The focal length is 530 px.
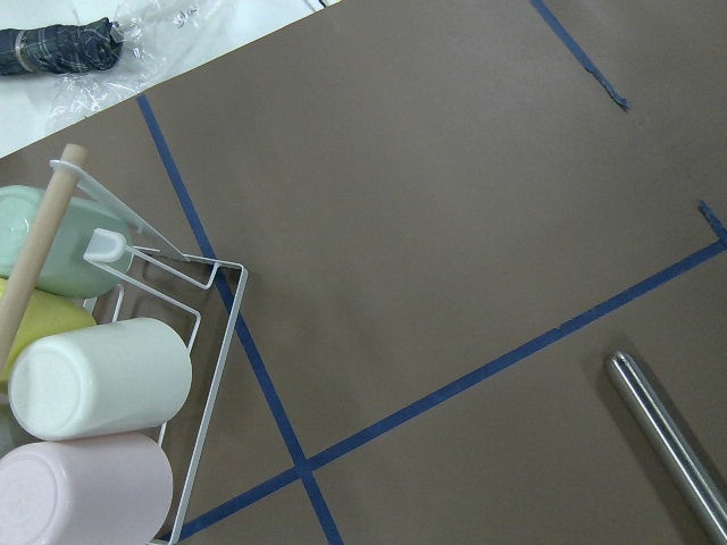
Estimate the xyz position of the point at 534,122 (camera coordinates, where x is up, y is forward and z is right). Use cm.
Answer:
(14.1, 48.5, 15.6)

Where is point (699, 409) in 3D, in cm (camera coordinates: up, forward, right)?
(-10.3, 40.3, 25.6)

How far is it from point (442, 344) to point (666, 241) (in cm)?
20.9

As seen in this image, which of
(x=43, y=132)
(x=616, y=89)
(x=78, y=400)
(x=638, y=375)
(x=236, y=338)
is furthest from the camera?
(x=43, y=132)

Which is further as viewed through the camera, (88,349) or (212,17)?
(212,17)

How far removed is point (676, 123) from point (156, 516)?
1.702 ft

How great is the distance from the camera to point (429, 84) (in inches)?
19.91

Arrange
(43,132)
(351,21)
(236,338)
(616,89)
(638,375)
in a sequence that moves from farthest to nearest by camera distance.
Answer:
1. (43,132)
2. (351,21)
3. (616,89)
4. (236,338)
5. (638,375)

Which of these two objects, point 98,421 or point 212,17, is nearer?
point 98,421

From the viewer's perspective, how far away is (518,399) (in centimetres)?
41.4

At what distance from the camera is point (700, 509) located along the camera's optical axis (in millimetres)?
374

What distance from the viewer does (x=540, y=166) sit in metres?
0.47

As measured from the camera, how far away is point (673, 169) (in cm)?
46.2

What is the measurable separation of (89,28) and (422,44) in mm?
401

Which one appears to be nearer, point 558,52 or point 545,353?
point 545,353

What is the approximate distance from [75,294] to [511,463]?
13.32 inches

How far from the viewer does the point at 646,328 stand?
424 mm

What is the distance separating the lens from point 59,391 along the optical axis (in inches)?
11.10

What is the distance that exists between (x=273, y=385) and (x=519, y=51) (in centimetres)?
38.7

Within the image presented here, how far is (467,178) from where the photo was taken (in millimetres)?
474

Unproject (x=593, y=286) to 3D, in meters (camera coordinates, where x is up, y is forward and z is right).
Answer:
(-0.009, 0.437, 0.190)

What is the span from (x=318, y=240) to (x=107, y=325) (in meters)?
0.19

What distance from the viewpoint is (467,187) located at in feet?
1.54
